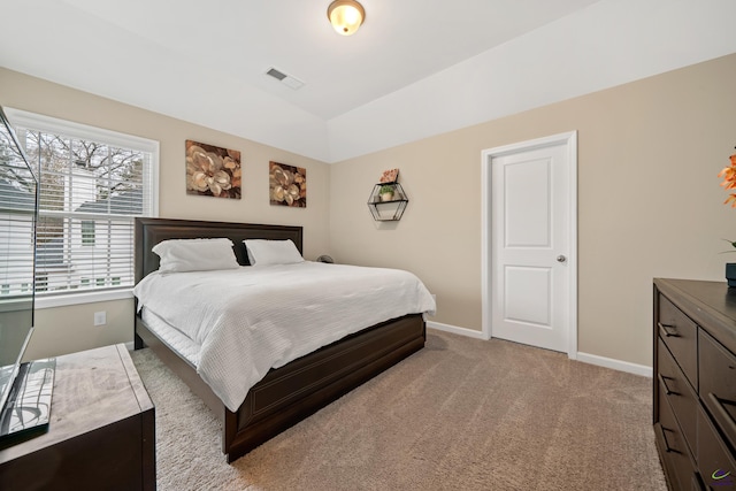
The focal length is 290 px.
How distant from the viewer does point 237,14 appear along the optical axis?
7.05 feet

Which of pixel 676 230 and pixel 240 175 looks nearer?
pixel 676 230

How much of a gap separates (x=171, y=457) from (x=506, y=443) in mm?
1686

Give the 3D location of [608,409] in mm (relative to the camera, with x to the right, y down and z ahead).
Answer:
(1511, 1032, 1818)

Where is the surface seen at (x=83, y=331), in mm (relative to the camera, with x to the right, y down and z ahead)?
(-2495, 756, 2541)

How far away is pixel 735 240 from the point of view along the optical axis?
1945 mm

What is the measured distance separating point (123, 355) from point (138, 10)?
2.40 metres

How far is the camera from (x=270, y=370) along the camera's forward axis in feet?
5.05

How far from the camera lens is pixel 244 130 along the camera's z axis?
3541mm

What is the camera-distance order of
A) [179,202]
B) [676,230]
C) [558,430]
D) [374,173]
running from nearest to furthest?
[558,430] → [676,230] → [179,202] → [374,173]

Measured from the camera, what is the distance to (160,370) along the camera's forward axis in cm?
232

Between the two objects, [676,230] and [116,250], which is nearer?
[676,230]

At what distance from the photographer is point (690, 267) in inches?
83.7

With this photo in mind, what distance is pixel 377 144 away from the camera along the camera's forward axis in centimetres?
397

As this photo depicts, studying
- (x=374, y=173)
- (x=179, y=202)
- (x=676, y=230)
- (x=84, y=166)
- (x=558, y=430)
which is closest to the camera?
(x=558, y=430)

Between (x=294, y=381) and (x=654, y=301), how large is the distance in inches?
78.2

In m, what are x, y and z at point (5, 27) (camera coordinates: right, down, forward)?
(-2.52, -1.52, 2.01)

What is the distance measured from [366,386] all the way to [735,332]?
1.87 metres

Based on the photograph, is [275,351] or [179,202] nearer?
[275,351]

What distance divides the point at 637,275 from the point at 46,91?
5.03m

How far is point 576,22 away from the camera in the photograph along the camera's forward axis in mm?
2162

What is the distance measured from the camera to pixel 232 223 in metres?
3.45

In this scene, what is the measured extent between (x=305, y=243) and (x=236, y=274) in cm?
194
